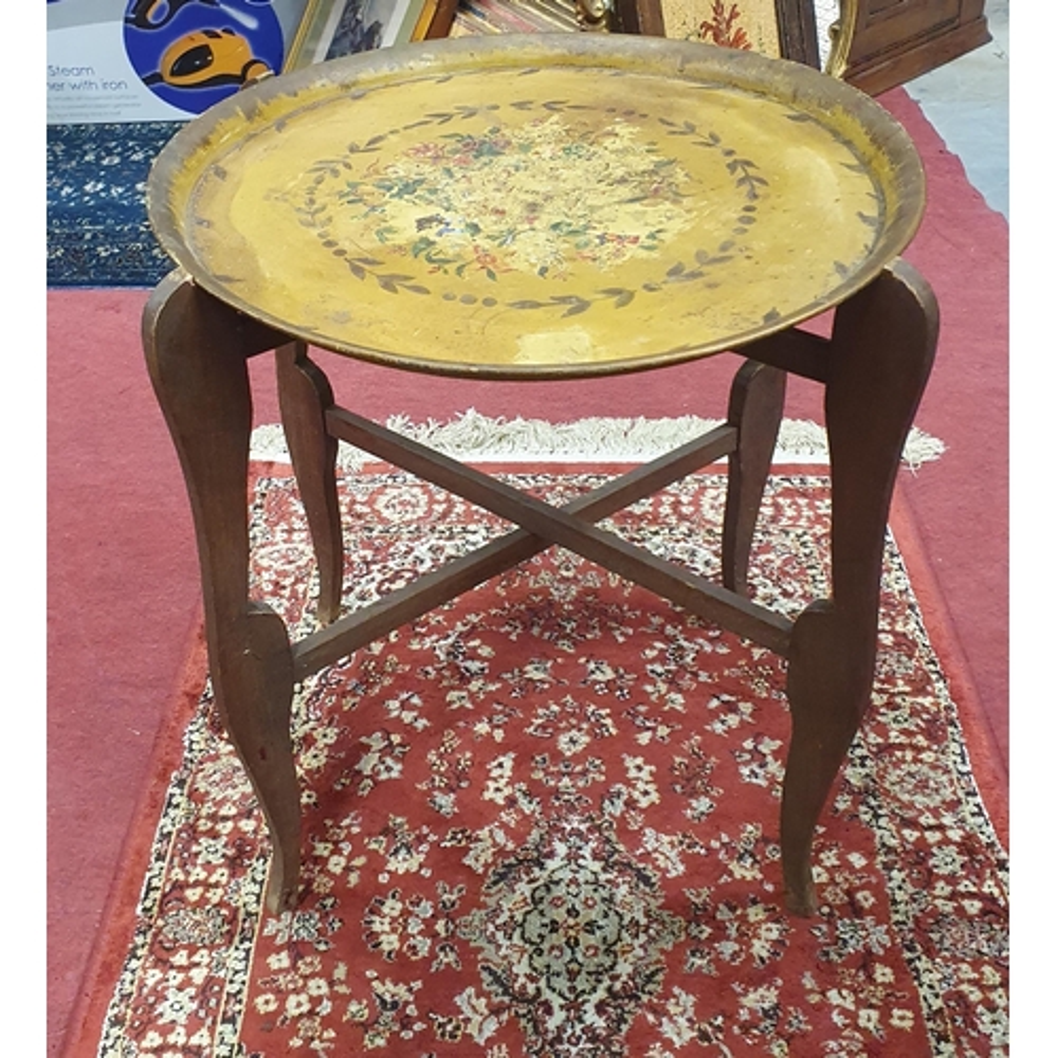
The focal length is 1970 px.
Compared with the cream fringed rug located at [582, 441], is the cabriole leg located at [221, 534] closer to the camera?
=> yep
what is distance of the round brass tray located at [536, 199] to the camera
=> I'd say 1.53 m.
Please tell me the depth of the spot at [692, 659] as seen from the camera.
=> 1.89 m.
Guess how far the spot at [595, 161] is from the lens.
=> Close to 1.57 m.
